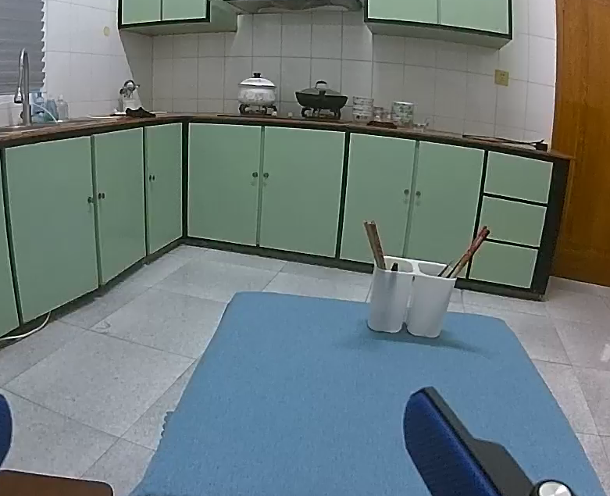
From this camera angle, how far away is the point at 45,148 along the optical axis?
1578 mm

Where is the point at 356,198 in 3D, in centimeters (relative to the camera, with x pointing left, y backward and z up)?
(-27.6, -252.6, 25.8)

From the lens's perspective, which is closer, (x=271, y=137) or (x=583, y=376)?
(x=583, y=376)

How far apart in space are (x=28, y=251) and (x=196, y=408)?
1.311 m

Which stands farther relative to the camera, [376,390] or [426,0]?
[426,0]

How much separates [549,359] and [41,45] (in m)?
2.844

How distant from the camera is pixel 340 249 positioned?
8.630 ft

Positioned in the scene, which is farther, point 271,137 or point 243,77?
point 243,77

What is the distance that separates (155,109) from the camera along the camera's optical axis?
126.33 inches

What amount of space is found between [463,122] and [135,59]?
7.047 ft

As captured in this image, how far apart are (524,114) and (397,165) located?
3.295 ft

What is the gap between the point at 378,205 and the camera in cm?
250.7

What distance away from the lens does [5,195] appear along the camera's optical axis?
1.416 metres

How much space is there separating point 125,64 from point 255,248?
4.845ft

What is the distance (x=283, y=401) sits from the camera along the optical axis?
0.639 m

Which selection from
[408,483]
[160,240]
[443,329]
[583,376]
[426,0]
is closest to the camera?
[408,483]

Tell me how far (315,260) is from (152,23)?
1.730m

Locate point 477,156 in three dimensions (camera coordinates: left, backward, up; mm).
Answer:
(-890, -2306, 457)

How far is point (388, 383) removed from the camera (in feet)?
2.315

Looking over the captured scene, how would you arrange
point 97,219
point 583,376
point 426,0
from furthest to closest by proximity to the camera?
point 426,0
point 97,219
point 583,376

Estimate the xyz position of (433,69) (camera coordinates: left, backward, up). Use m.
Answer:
(-0.820, -2.726, 1.069)

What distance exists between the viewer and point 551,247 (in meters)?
2.328

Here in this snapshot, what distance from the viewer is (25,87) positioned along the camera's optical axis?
1843 millimetres
